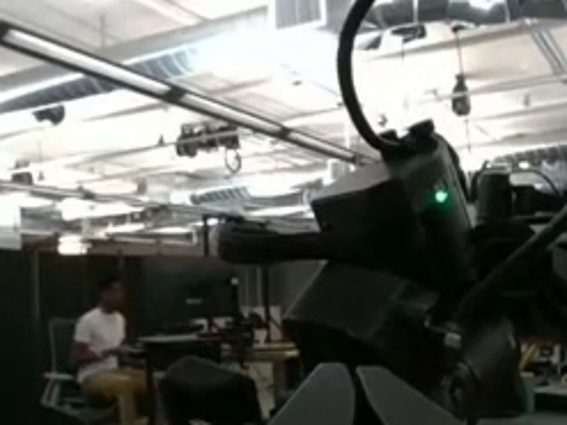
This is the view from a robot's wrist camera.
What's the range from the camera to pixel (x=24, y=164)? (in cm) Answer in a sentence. The camera depth at pixel (x=24, y=164) is 520 cm.
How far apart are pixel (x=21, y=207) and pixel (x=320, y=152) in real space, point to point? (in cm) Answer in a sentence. Between pixel (x=21, y=207) and pixel (x=320, y=152), the distance is 216 cm.
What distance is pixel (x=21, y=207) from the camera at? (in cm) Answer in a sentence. Pixel (x=21, y=207) is at a depth of 525 cm.
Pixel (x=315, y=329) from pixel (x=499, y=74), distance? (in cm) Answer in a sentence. The distance from pixel (x=315, y=329) to pixel (x=499, y=74) is 482 cm.
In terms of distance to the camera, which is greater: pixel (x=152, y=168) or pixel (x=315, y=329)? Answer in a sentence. Of pixel (x=152, y=168) and pixel (x=315, y=329), the one with the larger depth is pixel (x=152, y=168).
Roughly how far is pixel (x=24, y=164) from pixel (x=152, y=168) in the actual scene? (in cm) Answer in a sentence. The estimated distance from pixel (x=152, y=168) to pixel (x=24, y=164) is 88 cm.
